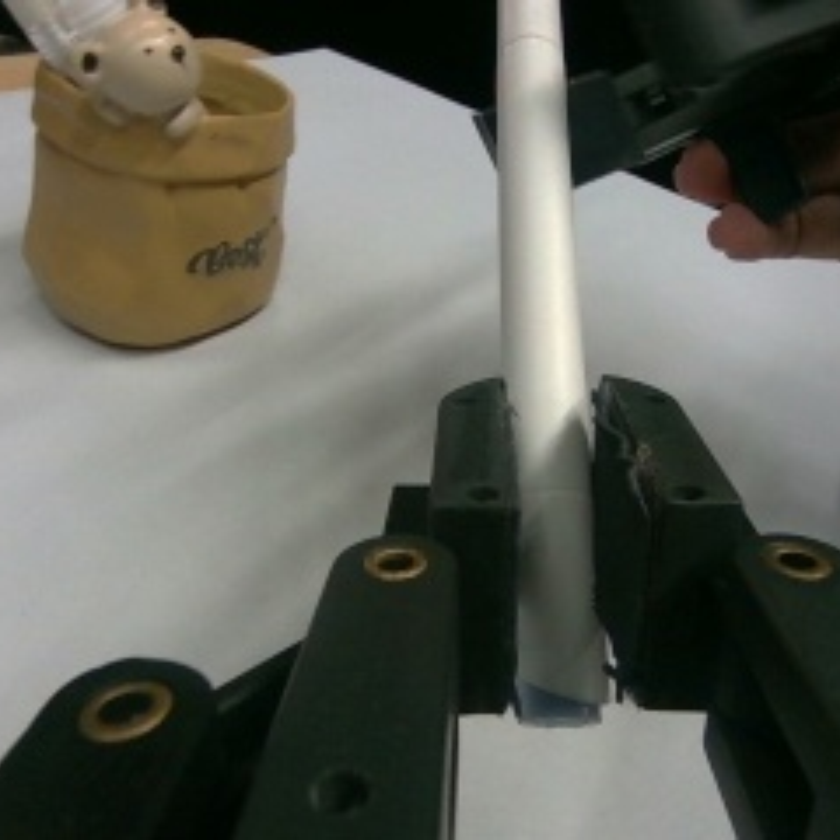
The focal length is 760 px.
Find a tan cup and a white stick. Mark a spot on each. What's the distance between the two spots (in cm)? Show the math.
Tan cup: pixel (152, 250), depth ≈ 23.0 cm
White stick: pixel (558, 638), depth ≈ 8.6 cm
Difference across the image ≈ 13.3 cm
Depth difference = 23.0 - 8.6 = 14.4 cm
Straight-line distance = √(difference across the image² + depth difference²) = √(13.3² + 14.4²) = 19.6 cm
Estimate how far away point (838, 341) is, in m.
0.403
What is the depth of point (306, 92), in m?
0.500
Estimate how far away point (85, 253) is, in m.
0.232
